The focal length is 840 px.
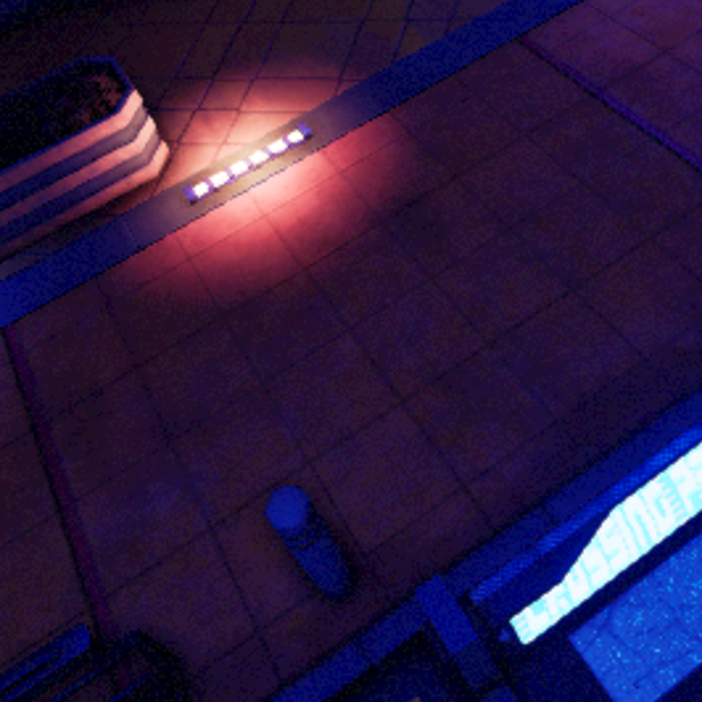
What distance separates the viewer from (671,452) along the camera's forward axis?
5.07 metres

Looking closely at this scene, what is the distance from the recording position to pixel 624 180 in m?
6.16

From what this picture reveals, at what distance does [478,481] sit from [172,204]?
3527mm

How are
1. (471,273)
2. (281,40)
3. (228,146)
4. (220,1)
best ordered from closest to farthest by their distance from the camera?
1. (471,273)
2. (228,146)
3. (281,40)
4. (220,1)

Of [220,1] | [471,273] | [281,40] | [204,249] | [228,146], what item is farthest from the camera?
[220,1]

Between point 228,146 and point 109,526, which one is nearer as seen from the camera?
point 109,526

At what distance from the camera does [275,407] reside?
584cm

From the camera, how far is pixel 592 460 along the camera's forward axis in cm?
516

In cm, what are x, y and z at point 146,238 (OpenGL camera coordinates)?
(-167, 96, -693)

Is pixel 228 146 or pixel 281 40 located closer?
pixel 228 146

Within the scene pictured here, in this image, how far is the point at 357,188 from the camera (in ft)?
22.1

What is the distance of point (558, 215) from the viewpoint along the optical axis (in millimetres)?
6138

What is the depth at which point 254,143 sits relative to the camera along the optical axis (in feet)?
23.8

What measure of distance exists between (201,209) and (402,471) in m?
2.90

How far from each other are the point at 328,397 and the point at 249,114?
310cm

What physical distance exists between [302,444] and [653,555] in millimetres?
2175

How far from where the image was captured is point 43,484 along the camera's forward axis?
19.5ft

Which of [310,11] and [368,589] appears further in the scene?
[310,11]

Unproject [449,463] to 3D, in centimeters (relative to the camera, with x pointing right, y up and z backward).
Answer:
(61, -63, -536)

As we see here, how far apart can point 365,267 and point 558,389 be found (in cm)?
170

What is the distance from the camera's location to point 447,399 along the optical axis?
5581 millimetres

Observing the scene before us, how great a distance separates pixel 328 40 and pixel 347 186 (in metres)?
2.00

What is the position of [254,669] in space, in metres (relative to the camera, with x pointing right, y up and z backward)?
(-0.51, -1.64, -5.03)
